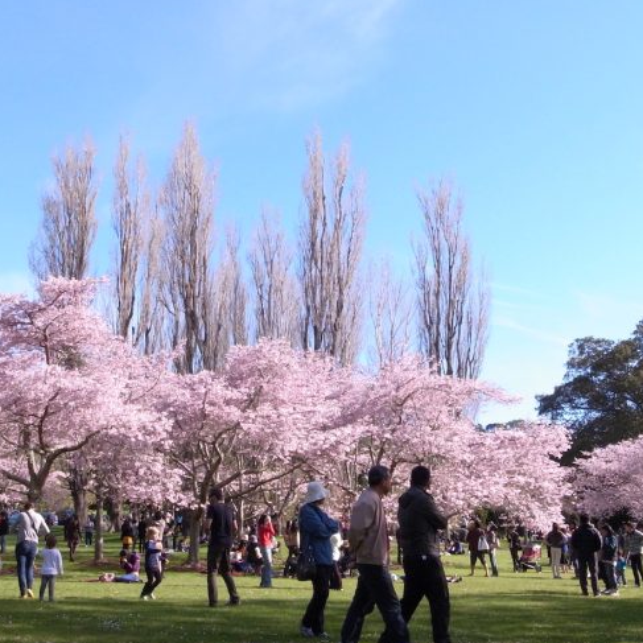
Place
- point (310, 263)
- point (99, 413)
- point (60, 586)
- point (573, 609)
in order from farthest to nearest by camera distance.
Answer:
point (310, 263), point (99, 413), point (60, 586), point (573, 609)

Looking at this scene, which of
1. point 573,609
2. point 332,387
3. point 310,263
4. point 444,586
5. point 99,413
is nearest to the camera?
point 444,586

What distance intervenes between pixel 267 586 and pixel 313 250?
2738 cm

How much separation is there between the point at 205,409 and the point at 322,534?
59.1 feet

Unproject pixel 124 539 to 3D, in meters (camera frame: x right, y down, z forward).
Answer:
(-6.40, 7.08, 29.21)

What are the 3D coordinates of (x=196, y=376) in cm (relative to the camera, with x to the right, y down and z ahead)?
(-388, 171, 2770)

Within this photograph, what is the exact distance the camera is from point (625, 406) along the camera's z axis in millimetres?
64748

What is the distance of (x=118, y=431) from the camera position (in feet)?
80.1

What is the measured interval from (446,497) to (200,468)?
9.30 meters

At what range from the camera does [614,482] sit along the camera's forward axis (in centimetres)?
5153

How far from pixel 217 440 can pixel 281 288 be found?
21.5 metres

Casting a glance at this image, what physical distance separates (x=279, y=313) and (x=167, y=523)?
14069mm

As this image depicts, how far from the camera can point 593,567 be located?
1756 centimetres

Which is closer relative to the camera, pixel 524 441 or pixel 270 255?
pixel 524 441

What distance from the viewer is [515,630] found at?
11357mm

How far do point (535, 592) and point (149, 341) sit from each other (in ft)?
102

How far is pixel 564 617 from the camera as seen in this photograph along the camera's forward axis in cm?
1330

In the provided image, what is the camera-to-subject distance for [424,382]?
29.2m

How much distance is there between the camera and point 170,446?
91.7 feet

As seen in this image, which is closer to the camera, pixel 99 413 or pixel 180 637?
pixel 180 637

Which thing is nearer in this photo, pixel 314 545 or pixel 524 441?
pixel 314 545

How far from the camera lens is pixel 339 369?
39.5 meters

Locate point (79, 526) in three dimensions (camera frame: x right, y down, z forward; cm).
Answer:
(-1078, 913, 4004)
